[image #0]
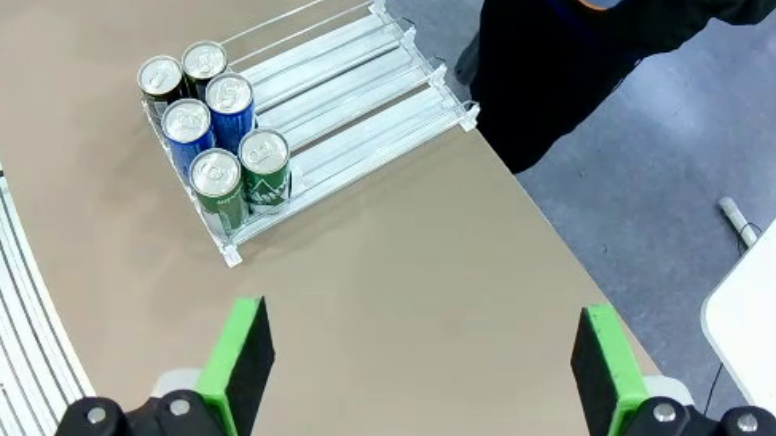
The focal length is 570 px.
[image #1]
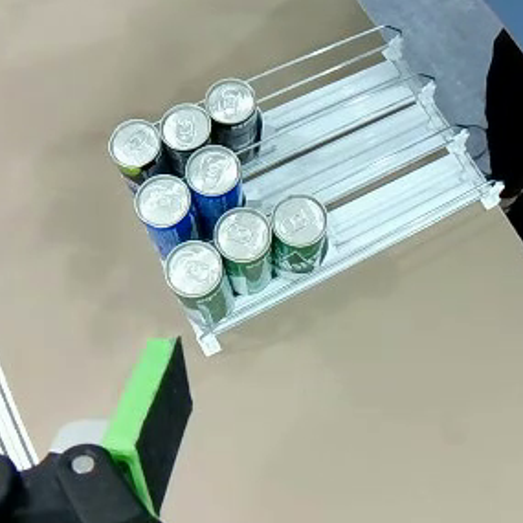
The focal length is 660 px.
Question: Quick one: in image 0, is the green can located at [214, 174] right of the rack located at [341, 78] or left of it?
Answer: Left

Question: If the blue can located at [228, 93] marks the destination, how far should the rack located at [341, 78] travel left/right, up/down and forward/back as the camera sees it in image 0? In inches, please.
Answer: Left: 3.8 inches, down: 1.6 inches, back: 7.6 inches

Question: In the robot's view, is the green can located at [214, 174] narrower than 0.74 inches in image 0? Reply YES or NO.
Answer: NO

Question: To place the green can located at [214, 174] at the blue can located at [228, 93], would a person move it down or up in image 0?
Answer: Up

